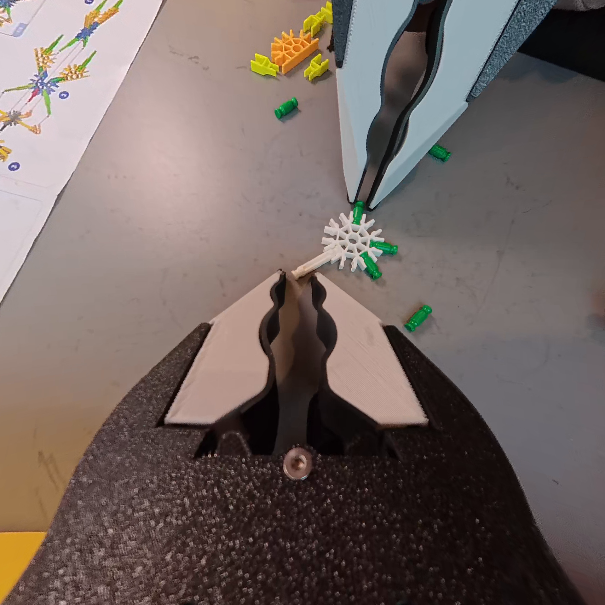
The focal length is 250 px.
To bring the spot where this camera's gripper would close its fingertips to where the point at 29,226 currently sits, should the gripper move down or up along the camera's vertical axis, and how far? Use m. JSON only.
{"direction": "up", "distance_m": 0.033}

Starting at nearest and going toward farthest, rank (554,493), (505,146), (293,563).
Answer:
(293,563), (554,493), (505,146)

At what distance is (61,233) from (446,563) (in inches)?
8.81

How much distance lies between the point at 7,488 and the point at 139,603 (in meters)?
0.16

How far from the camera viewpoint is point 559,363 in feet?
0.49

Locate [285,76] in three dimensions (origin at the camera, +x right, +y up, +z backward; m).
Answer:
(-0.013, 0.169, -0.190)

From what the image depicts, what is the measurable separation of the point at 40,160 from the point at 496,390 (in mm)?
318

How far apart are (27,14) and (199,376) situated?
1.048 feet

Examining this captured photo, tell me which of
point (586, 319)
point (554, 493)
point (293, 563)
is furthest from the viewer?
point (586, 319)

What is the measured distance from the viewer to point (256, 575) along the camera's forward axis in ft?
0.13

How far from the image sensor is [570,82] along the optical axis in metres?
0.20

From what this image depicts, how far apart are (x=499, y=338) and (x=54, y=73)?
0.35 metres

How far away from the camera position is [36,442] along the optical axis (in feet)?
0.43

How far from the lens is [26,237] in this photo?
0.15 m

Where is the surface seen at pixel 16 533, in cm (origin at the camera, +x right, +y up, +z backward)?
(-13.4, -10.9, -11.9)

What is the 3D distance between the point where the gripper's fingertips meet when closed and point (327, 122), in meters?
0.12

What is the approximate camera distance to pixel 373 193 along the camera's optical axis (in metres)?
0.15

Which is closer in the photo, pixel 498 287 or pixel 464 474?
pixel 464 474

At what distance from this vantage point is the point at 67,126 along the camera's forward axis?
173 mm

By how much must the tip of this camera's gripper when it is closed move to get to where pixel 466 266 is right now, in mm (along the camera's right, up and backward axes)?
(104, 8, -9)

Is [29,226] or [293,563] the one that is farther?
[29,226]

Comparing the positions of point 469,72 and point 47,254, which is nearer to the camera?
point 469,72

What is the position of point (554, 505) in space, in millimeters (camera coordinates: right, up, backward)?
(132, -106, -133)

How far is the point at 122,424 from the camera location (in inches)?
2.46

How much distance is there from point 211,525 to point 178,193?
176 mm

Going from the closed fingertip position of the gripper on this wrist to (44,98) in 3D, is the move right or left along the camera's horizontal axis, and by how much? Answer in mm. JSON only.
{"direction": "left", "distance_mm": 179}

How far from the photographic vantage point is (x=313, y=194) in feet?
0.56
